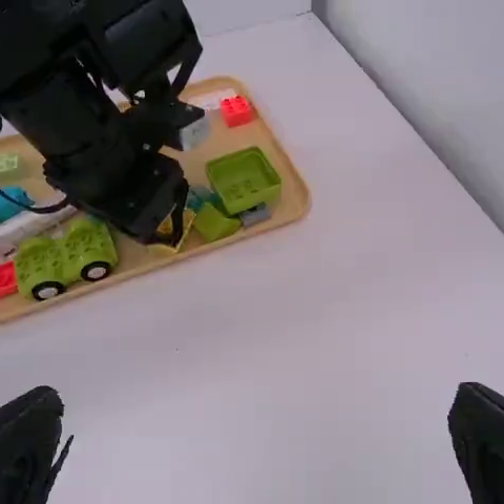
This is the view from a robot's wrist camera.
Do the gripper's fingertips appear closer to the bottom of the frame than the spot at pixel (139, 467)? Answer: nope
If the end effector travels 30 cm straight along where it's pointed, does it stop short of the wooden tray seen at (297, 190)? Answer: yep
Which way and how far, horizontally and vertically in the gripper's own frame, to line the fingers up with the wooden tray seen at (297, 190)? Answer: 4.5 cm to the right; 6.2 cm down
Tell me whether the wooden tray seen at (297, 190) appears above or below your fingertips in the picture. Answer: above
